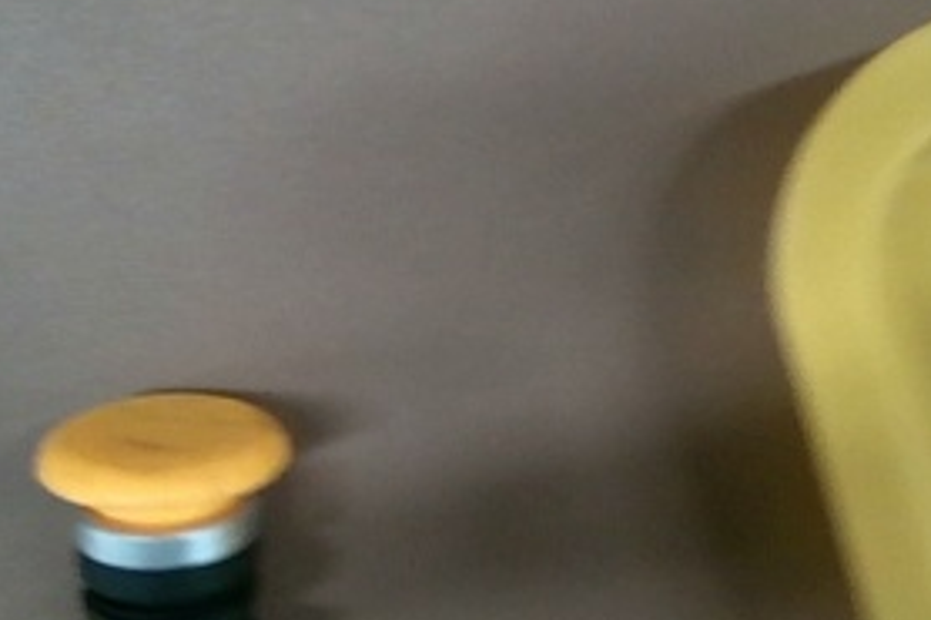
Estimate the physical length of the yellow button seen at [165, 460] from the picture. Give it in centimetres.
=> 3.8 centimeters
